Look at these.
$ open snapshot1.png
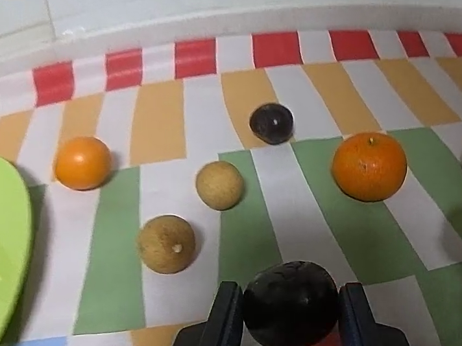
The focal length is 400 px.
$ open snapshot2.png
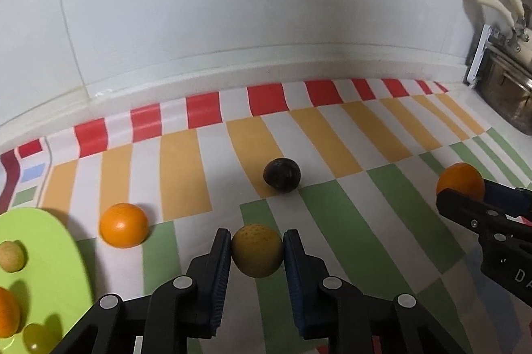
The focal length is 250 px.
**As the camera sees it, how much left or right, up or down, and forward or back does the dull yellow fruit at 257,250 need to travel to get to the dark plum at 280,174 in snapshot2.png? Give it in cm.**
right: 1.8 / up: 3.4 / forward: 7.6

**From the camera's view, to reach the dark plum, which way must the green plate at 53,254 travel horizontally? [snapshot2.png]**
right

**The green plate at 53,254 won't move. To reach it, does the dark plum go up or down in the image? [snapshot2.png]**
down

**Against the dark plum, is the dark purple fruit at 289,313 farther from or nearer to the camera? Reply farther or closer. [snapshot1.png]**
closer

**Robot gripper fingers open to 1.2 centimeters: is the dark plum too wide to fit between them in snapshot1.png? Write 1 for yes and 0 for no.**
1

